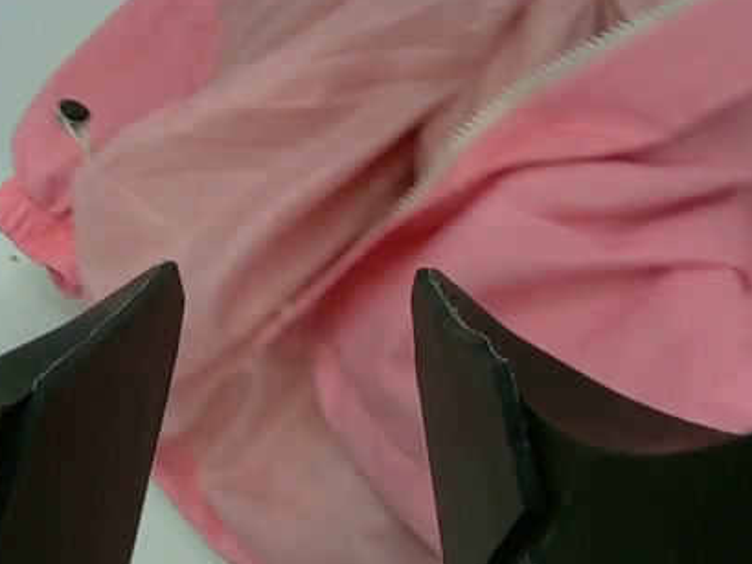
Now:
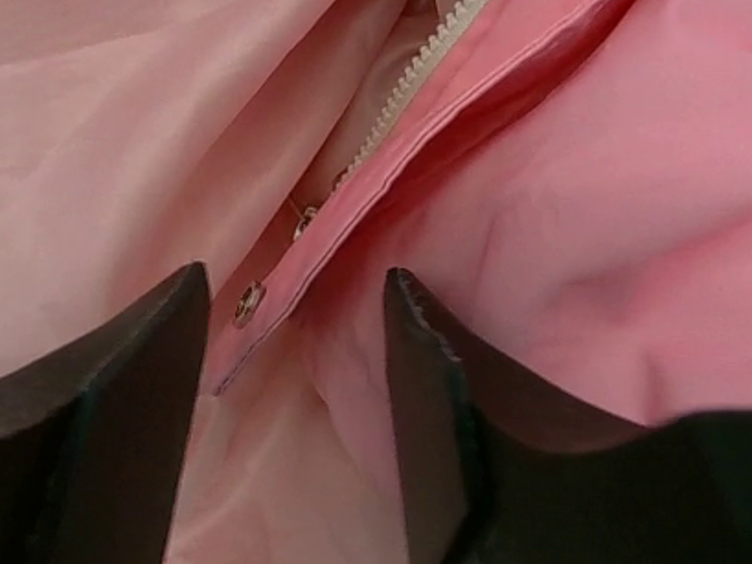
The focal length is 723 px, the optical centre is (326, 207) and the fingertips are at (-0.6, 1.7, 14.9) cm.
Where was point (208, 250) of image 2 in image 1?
[269, 290]
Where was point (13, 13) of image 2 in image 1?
[205, 150]
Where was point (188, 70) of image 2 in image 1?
[280, 191]
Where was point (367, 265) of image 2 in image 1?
[351, 305]
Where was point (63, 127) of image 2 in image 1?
[212, 209]
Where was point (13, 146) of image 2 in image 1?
[185, 214]
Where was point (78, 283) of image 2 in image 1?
[202, 287]
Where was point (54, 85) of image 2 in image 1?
[213, 187]
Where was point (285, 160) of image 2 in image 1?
[318, 251]
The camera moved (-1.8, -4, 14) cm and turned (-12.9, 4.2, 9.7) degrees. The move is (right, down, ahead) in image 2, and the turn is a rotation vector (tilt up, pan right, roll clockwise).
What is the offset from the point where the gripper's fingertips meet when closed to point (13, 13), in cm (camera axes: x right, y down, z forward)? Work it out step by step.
In image 1: (205, 150)
Lens distortion: small
Without the rotation = (205, 150) rotated by (12.9, -4.2, -9.7) degrees = (121, 6)
Shift in x = 121 - 13 = 108 px
Pixels from centre = 121 - 326 = -205 px
Depth = (focal length × move right - pixels from centre × move ahead) / shift = (723 × (-1.8) - (-205) × 14) / 108 = (-1301.4 - (-2870)) / 108 = 1568.6 / 108 = 14.5 cm
Right of the camera = (x - centre x) × depth / focal length = (13 - 326) × 14.5 / 723 = -6.3 cm
Down from the camera = (y - centre y) × depth / focal length = (13 - 207) × 14.5 / 723 = -3.9 cm
Offset = (right, down, depth) - fingertips = (-6.3, -3.9, 14.5) - (-0.6, 1.7, 14.9) = (-5.7, -5.6, -0.4) cm
Between the fingers? no
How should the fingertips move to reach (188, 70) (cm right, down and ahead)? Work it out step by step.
In image 1: (280, 191)
Lens distortion: small
Without the rotation = (280, 191) rotated by (12.9, -4.2, -9.7) degrees = (208, 37)
Shift in y = 37 - 70 = -33 px
Pixels from centre = 37 - 207 = -170 px
Depth = (focal length × move down - pixels from centre × move ahead) / shift = (723 × (-4) - (-170) × 14) / (-33) = (-2892 - (-2380)) / (-33) = -512 / (-33) = 15.5 cm
Right of the camera = (x - centre x) × depth / focal length = (188 - 326) × 15.5 / 723 = -3.0 cm
Down from the camera = (y - centre y) × depth / focal length = (70 - 207) × 15.5 / 723 = -2.9 cm
Offset = (right, down, depth) - fingertips = (-3.0, -2.9, 15.5) - (-0.6, 1.7, 14.9) = (-2.4, -4.6, 0.6) cm
Between the fingers? no
